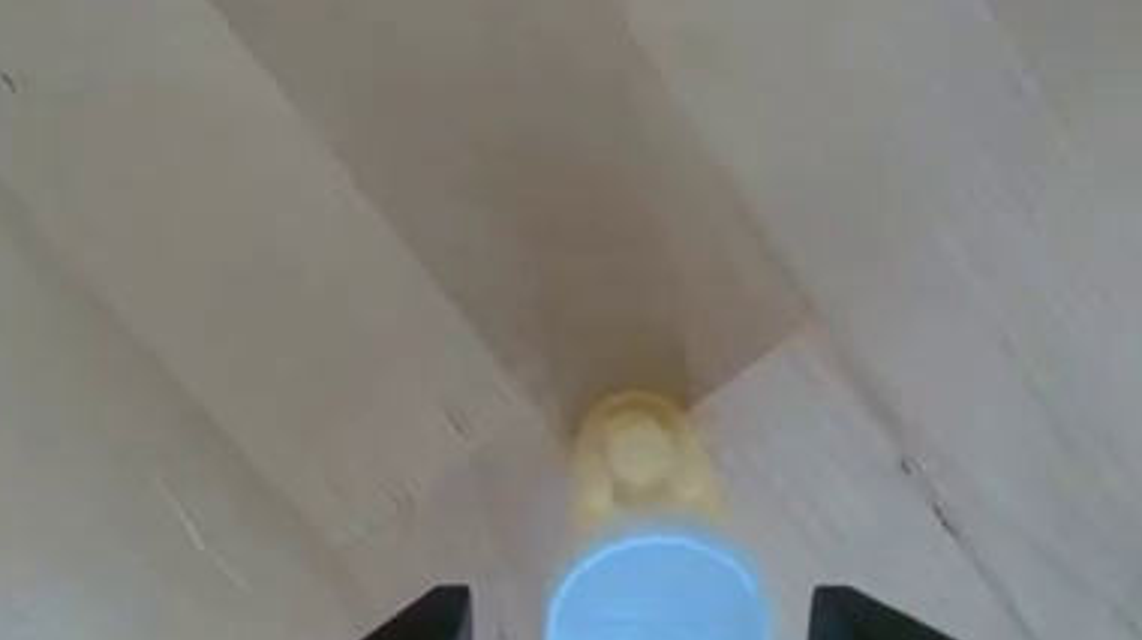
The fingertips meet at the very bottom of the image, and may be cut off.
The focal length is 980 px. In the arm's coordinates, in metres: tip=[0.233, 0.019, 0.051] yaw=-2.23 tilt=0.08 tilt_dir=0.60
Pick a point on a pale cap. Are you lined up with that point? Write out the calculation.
Pale cap: pixel (653, 638)
Spot straight below the gripper: (650, 625)
Gap right in the image: about 0.000 m
Gap up in the image: about -0.001 m
Image right, in the arm's axes = (cos(yaw), sin(yaw)) = (cos(-2.23), sin(-2.23)) = (-0.612, -0.790)
Image up, in the arm's axes = (-sin(yaw), cos(yaw)) = (0.790, -0.612)
Move = gap right * image right + gap up * image up = 0.000 * (-0.612, -0.790) + (-0.001) * (0.790, -0.612) = (-0.001, 0.001) m
Goal = tip + move = (0.233, 0.019) + (-0.001, 0.001) = (0.232, 0.020) m
Length of the move = sqrt((-0.001)^2 + 0.001^2) = 0.001 m
Lined up (within 0.02 m)? 0.001 < 0.02, so yes
